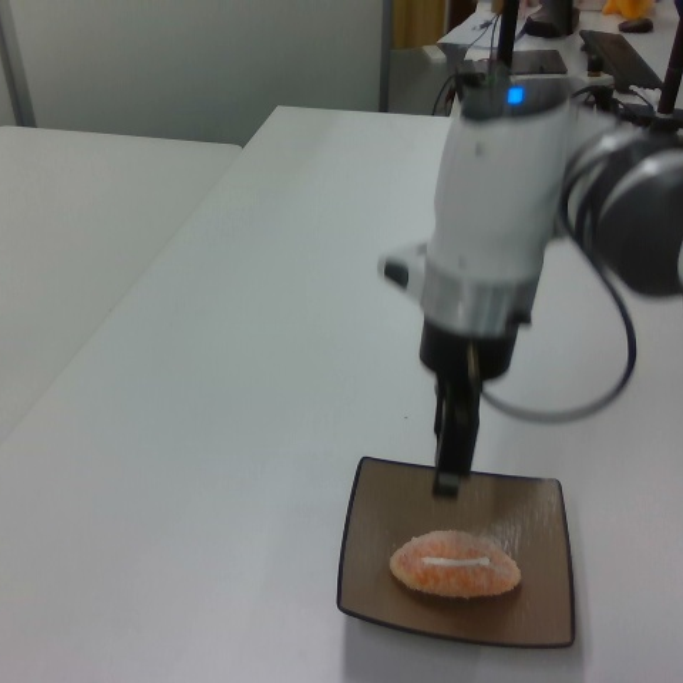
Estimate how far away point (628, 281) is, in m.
0.60
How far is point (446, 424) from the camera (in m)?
0.69
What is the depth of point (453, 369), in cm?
69.7
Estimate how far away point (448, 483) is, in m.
0.74
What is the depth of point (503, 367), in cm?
70.0
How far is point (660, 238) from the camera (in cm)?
56.6
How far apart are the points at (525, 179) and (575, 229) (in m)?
0.07
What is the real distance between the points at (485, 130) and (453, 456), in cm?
26.1
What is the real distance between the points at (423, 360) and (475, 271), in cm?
11.0
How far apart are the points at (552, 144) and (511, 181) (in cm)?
3.6
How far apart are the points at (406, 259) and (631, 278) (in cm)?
17.3
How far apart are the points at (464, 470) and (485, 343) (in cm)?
10.6
